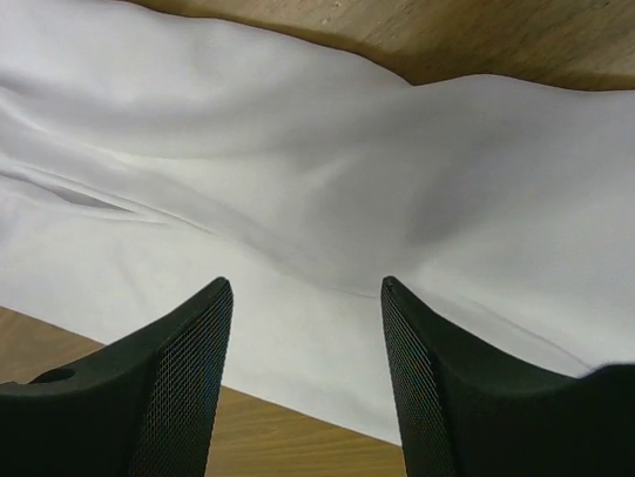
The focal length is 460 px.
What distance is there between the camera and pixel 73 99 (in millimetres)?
191

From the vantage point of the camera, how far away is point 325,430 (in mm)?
286

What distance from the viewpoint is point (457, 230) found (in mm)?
164

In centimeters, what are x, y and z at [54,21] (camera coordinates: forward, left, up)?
(17.0, 9.9, 8.2)

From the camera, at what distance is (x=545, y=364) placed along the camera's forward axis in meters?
0.188

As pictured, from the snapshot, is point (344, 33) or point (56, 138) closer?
point (344, 33)

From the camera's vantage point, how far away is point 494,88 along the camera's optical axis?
13.0 centimetres

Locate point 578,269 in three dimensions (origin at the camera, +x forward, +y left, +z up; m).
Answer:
(0.157, -0.090, -0.011)

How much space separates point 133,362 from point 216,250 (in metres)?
0.137

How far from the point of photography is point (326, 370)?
245 mm

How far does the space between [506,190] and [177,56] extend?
12.2 centimetres

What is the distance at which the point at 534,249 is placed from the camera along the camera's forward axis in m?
0.158

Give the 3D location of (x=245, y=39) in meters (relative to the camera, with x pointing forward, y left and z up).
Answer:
(0.148, 0.023, 0.065)

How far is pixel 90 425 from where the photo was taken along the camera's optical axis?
0.202ft

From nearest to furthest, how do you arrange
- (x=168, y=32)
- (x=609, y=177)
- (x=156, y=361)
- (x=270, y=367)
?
(x=156, y=361) < (x=609, y=177) < (x=168, y=32) < (x=270, y=367)

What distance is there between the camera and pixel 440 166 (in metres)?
0.151

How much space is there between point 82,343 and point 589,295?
12.63 inches

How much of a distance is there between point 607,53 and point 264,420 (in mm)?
276

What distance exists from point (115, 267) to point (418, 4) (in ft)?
0.678

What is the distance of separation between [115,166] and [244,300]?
8.8cm

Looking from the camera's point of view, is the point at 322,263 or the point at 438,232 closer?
the point at 438,232

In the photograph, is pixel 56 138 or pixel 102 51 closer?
pixel 102 51

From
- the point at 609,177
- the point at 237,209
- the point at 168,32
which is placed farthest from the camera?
the point at 237,209
